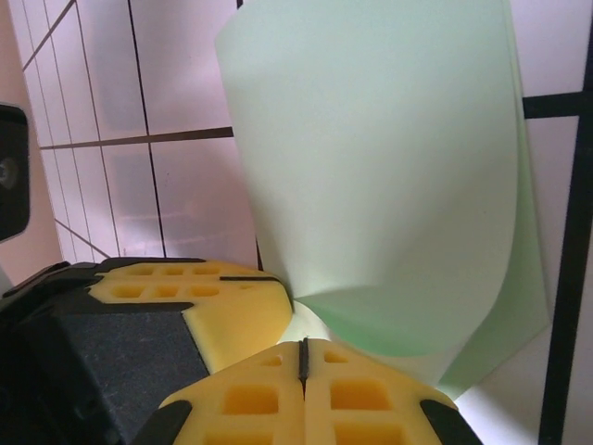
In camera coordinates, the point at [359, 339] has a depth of 4.5 inches.
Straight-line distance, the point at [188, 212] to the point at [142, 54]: 3.5 inches.
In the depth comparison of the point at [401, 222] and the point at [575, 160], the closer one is the point at [575, 160].
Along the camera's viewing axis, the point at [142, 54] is 7.5 inches out.
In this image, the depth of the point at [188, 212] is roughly 7.4 inches.
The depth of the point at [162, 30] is 6.7 inches.
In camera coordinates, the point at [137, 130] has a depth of 8.5 inches.
